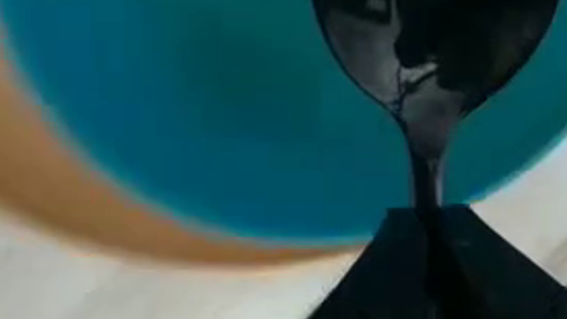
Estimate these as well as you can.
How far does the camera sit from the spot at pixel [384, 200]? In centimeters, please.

The range from the camera to the spot at pixel [384, 200] is 18.6 centimeters.

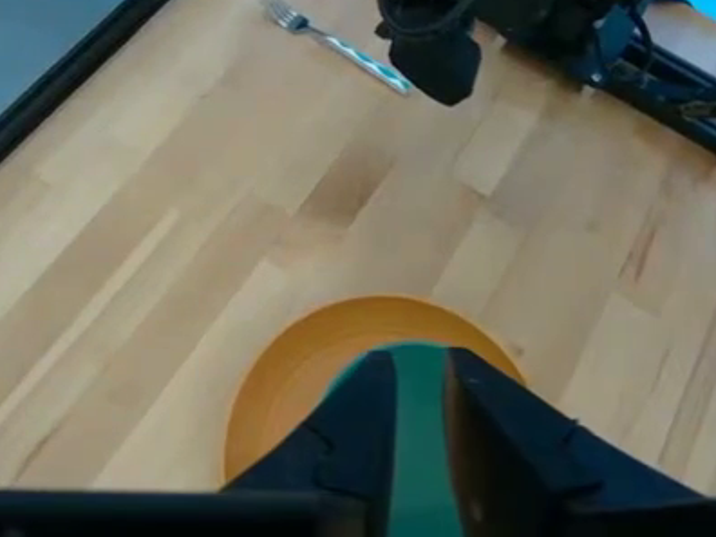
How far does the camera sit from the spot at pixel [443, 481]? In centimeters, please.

The range from the camera to the spot at pixel [443, 481] is 43.6 centimeters.

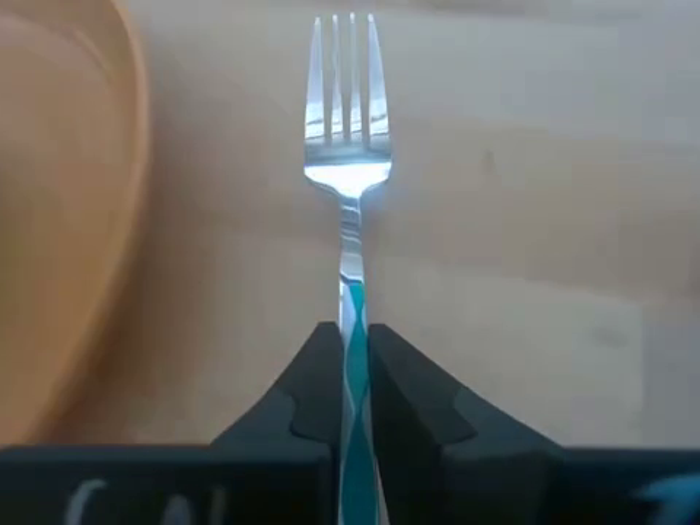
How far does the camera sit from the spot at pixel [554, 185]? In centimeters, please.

The range from the camera to the spot at pixel [554, 185] is 14.5 centimeters.

